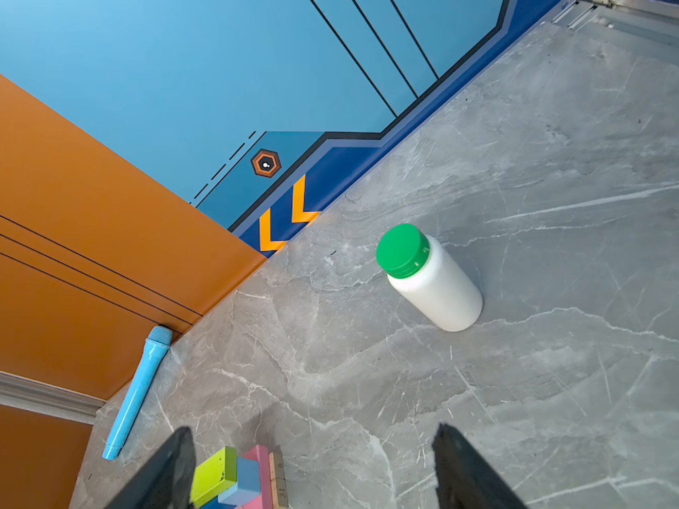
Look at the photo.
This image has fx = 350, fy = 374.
Prompt: Any idea how wide the green cap is (cm)?
Response: 3.9cm.

Prompt: Tell me which of the light-blue cube and the green cap is more distant from the lens.
Response: The light-blue cube.

